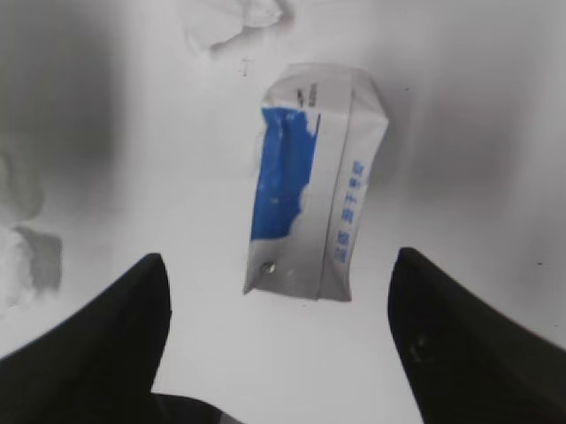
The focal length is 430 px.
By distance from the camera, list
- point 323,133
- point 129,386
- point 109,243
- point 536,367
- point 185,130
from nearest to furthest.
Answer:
1. point 536,367
2. point 129,386
3. point 323,133
4. point 185,130
5. point 109,243

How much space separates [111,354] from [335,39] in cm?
16.8

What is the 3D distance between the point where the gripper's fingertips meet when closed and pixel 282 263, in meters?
0.014

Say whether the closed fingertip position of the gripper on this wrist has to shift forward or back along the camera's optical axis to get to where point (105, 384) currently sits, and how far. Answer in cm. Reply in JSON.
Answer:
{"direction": "back", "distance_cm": 4.3}

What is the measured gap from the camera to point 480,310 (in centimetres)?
8.9

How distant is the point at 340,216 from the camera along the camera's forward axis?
0.426 feet

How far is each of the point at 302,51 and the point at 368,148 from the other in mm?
103

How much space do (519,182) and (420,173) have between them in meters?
0.049

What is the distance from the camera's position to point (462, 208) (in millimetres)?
230

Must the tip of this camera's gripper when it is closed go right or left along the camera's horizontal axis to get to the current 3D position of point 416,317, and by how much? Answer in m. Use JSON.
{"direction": "right", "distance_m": 0.032}

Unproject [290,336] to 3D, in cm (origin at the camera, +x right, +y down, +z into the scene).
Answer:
(0.3, 8.8, 27.1)

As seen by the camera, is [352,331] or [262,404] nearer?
[352,331]

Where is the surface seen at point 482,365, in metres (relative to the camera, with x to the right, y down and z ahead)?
(0.033, 0.029, 0.074)

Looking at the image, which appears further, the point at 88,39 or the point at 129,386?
the point at 88,39

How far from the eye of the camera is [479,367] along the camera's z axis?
7.5 centimetres

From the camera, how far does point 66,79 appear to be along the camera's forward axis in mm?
220

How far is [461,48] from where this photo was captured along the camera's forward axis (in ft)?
0.655

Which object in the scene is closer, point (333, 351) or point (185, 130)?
point (185, 130)

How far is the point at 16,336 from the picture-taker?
0.943ft

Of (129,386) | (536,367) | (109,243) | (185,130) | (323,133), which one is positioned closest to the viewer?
(536,367)

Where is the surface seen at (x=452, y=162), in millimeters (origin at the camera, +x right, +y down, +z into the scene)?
(85, -17, 221)

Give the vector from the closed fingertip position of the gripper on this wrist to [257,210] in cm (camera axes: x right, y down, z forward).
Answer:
(-0.7, -2.1, 0.6)

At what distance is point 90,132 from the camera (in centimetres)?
23.0

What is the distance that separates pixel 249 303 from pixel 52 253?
0.121 m

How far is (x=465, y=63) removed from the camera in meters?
0.202

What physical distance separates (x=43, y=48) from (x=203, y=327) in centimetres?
17.9

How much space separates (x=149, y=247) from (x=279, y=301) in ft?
0.275
